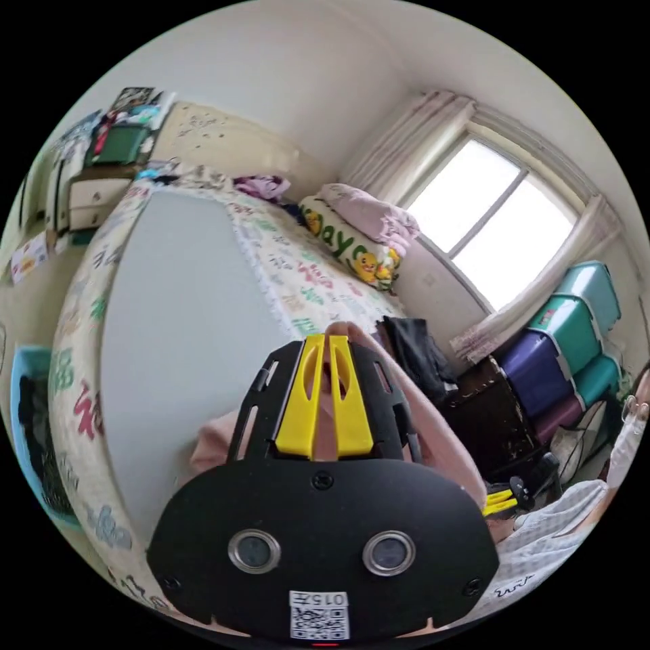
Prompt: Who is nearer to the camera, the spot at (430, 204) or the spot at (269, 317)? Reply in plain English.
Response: I'd say the spot at (269, 317).

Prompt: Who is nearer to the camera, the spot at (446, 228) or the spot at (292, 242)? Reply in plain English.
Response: I'd say the spot at (292, 242).

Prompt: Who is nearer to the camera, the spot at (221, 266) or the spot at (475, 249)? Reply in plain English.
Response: I'd say the spot at (221, 266).

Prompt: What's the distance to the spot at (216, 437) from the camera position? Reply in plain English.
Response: About 229 millimeters from the camera.

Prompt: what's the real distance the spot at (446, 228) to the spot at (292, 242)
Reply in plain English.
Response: roughly 1500 millimeters

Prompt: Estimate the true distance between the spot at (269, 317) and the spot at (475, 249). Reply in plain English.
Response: About 1870 millimeters apart.

